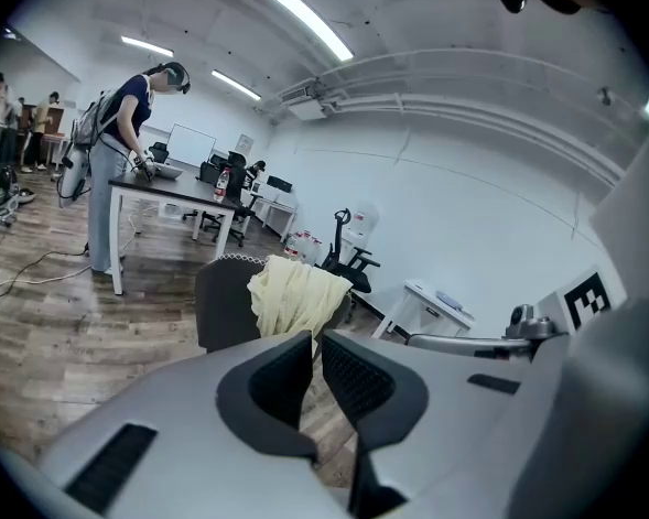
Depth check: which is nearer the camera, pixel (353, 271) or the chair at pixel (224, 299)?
The chair at pixel (224, 299)
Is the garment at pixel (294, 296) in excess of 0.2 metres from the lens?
Yes
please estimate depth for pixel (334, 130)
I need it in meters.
2.78 metres
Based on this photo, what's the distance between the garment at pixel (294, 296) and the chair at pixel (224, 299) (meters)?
0.17 metres
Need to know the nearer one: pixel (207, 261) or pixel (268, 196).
Pixel (207, 261)
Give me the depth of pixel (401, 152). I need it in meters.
2.01 metres
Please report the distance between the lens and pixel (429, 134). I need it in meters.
1.77 metres
